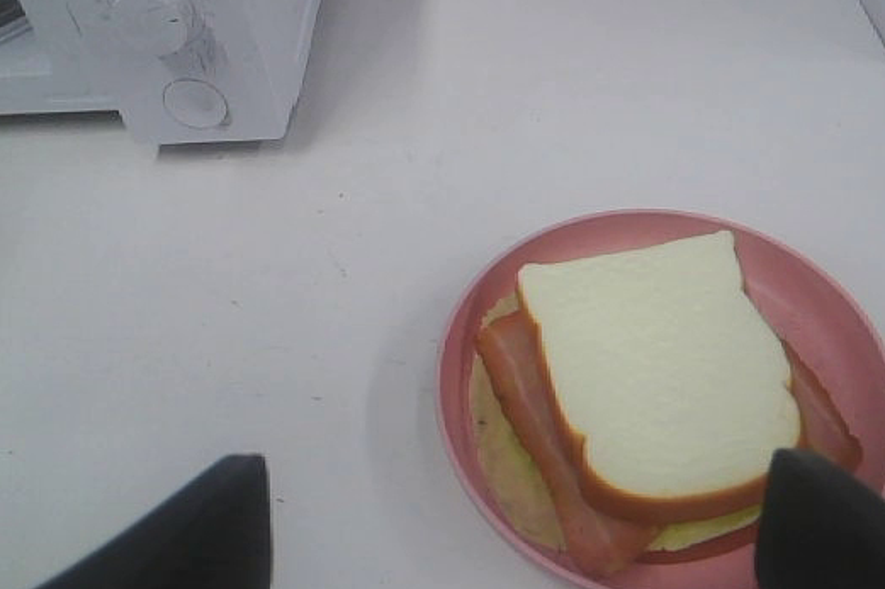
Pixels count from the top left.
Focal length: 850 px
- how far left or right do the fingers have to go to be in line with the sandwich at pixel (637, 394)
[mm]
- Right 56 mm
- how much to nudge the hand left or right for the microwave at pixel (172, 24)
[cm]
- Left 16.8 cm
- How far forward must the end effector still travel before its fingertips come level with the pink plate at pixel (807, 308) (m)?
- 0.288 m
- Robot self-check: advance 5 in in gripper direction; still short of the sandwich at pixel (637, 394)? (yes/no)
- Yes
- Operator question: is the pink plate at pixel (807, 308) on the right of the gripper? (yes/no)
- Yes
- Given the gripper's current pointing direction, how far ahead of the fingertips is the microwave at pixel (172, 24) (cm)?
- 36.3 cm
